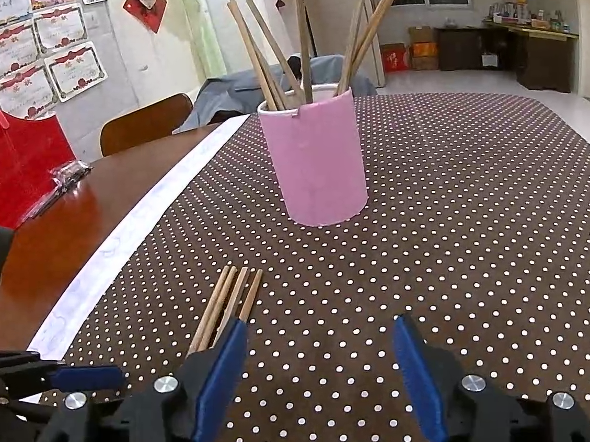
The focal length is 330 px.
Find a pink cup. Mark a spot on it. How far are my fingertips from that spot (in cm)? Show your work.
Where the fingertips would meet: pixel (320, 332), depth: about 12.9 cm
Pink cup: pixel (313, 142), depth: about 24.5 cm
Ahead = object depth - fingertip depth = 24.5 - 12.9 = 11.6 cm
Right of the fingertips: about -0.5 cm
Down from the fingertips: about -11.5 cm
Total distance = sqrt(ahead^2 + right^2 + down^2) = sqrt(11.6^2 + (-0.5)^2 + (-11.5)^2) = 16.3 cm
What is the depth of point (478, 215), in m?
0.264
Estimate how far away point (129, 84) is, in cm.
119.8
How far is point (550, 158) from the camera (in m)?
0.320
